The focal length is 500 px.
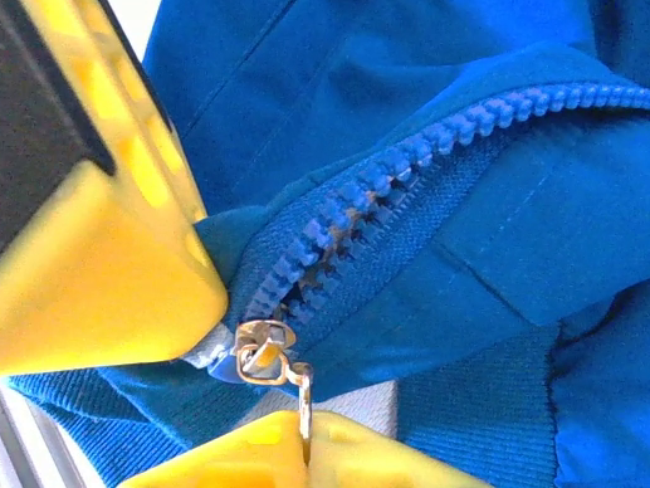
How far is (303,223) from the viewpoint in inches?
3.46

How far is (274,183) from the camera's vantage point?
163 mm

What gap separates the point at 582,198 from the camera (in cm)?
9.8

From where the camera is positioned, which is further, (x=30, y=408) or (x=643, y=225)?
(x=30, y=408)

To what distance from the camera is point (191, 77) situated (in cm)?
15.9

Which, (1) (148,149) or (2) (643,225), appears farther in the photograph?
(2) (643,225)

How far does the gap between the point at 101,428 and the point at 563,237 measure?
0.158 meters

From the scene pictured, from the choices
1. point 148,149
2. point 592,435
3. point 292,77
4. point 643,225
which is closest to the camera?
point 148,149

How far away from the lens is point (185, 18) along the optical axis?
0.515 feet

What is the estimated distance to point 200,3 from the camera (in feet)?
0.521

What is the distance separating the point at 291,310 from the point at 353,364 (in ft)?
0.073

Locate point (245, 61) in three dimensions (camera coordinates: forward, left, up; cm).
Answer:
(16.4, 2.6, 6.0)

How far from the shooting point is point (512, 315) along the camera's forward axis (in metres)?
0.105

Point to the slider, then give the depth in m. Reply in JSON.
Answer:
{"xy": [262, 347], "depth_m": 0.088}

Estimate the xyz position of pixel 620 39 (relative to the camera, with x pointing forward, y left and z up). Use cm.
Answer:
(15.7, -9.0, 6.2)

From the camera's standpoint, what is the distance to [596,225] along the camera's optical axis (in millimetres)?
99

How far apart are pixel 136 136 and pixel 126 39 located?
0.122 ft

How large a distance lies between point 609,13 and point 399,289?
12.5cm
